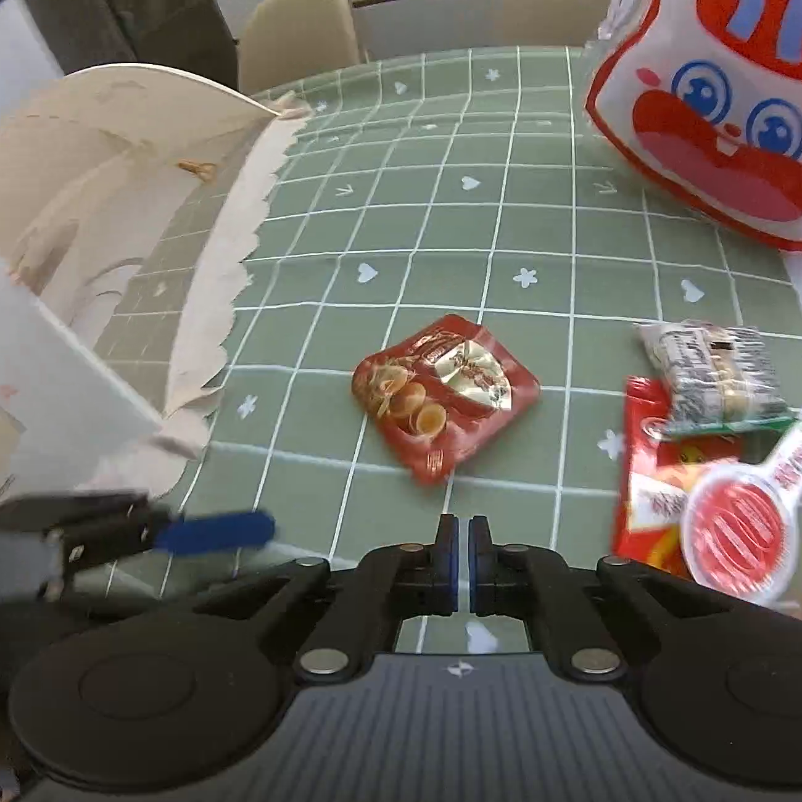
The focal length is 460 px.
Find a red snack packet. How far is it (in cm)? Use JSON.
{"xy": [445, 395], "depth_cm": 21.1}
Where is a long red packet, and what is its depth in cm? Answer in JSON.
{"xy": [646, 493], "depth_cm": 18.4}
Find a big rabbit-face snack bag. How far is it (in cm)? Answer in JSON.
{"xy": [744, 117], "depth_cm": 17.7}
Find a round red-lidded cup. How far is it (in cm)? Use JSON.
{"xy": [744, 530], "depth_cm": 15.7}
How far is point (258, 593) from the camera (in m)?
0.075
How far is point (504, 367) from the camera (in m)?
0.216
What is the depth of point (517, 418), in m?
0.219
